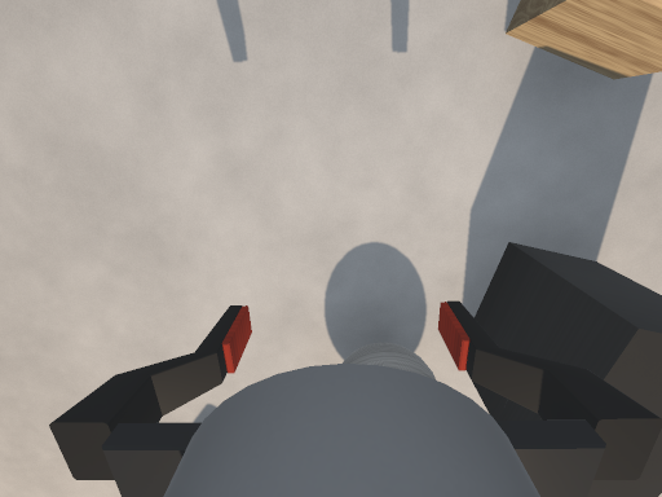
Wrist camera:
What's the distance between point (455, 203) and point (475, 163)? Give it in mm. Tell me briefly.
approx 24 mm
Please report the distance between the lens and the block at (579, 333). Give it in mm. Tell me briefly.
Roughly 132 mm.
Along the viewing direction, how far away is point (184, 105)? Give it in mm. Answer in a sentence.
I'd say 168 mm.
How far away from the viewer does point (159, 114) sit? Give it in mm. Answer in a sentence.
I'd say 169 mm.
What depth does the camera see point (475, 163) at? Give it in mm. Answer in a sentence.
It's 176 mm away.
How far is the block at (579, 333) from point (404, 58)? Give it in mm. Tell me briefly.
Around 149 mm.
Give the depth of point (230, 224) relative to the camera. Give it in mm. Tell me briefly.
Maybe 191 mm.
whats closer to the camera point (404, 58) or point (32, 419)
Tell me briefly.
Looks like point (404, 58).
